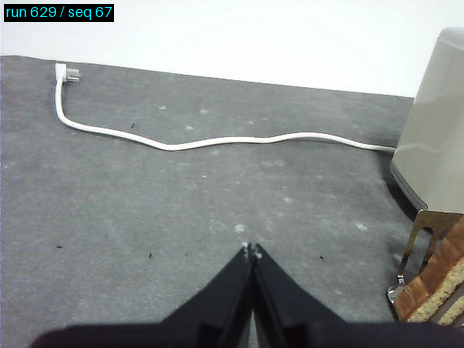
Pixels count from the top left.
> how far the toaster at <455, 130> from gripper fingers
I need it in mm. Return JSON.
{"value_mm": 267}
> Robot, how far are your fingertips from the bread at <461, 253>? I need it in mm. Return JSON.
{"value_mm": 136}
